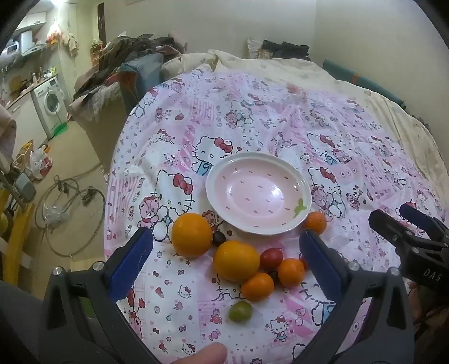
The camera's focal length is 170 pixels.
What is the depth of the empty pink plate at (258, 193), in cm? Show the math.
Real size ~ 19.3 cm
Edge pixels: (208, 174), (308, 213)
Size in pixels = sqrt((308 - 208)**2 + (213 - 174)**2) = 107 px
Distance from the camera = focal length * real size / size in pixels = 170 * 19.3 / 107 = 30.7 cm
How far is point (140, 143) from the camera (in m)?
0.390
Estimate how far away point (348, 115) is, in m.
0.605
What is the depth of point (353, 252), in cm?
21.7
